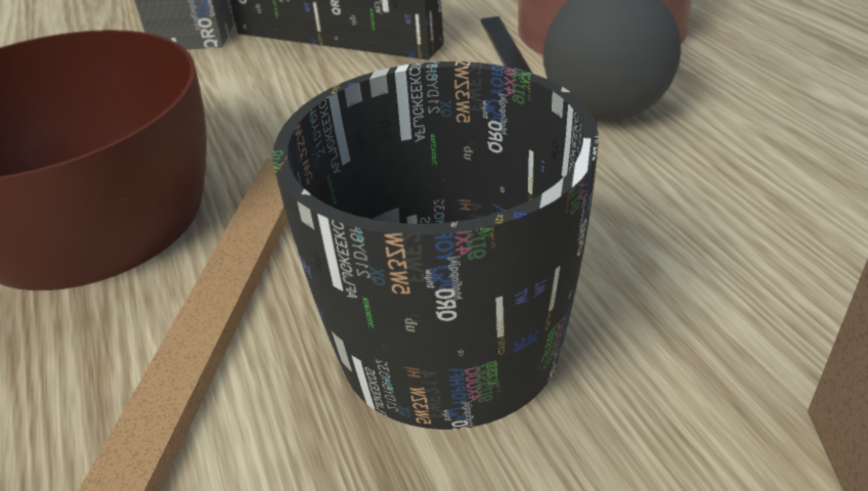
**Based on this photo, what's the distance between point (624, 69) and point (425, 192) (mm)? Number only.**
125

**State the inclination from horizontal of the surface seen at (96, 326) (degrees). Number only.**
0

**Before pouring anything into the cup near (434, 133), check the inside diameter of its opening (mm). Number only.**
87

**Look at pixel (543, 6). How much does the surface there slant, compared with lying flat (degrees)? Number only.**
90

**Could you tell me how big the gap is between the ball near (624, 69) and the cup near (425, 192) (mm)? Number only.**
101

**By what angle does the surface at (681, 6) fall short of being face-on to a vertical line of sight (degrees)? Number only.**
90

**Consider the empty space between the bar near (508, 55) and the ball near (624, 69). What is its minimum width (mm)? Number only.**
30

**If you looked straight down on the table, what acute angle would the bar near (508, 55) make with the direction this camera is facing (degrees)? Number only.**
6

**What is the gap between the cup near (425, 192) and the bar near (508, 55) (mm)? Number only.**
161

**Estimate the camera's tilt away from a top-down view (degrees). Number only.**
51

